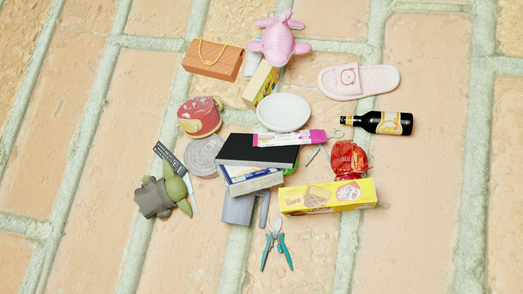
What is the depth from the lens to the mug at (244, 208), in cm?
100.2
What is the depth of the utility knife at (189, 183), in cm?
108.0
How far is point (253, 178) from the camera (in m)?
0.959
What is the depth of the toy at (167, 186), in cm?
105.3
